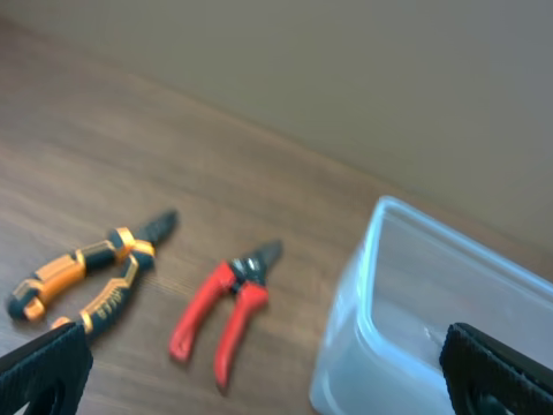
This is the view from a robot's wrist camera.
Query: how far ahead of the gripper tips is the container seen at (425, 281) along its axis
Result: about 8.8 inches
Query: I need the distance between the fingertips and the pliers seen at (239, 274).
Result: about 9.1 inches
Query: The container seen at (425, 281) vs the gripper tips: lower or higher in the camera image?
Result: higher
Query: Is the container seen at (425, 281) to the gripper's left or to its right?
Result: right
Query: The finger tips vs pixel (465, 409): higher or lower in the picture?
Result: higher
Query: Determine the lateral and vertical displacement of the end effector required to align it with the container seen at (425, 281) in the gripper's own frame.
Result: 6.0 inches right; 6.0 inches down
